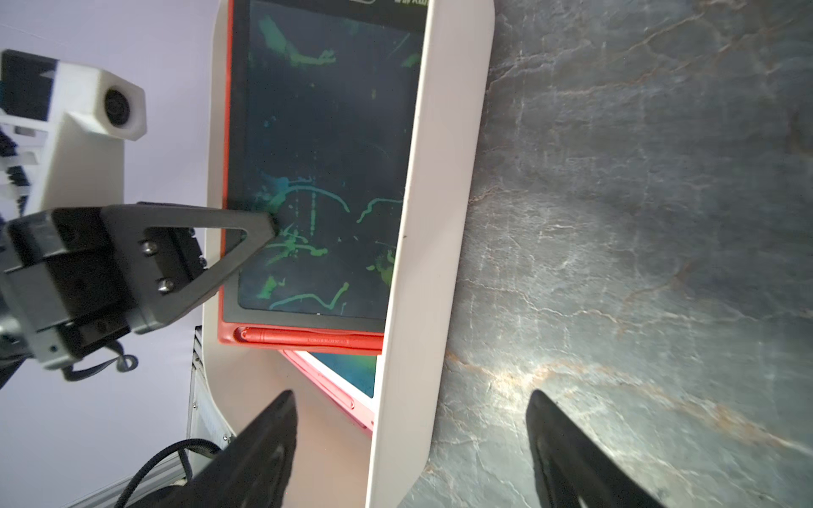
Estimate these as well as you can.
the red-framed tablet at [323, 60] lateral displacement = left by 5 centimeters
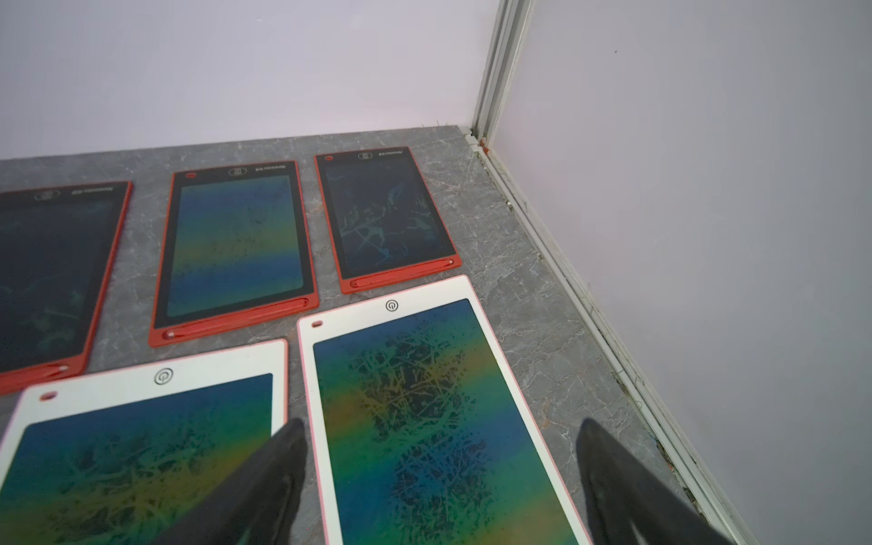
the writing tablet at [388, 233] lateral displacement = left by 7 centimeters
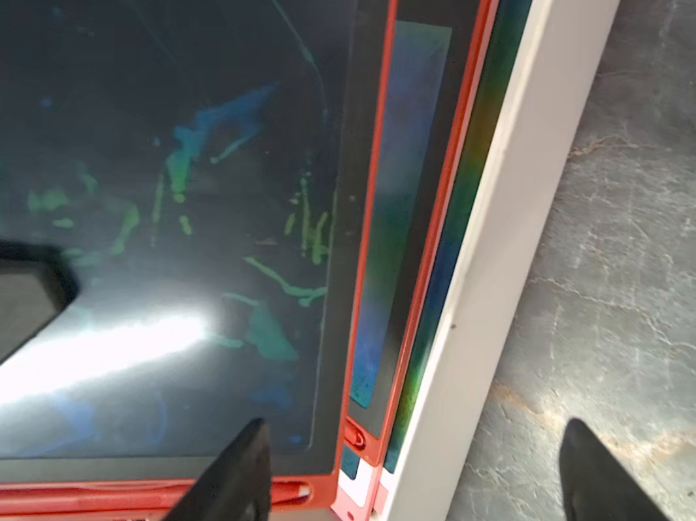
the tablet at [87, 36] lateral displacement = left by 8 centimeters
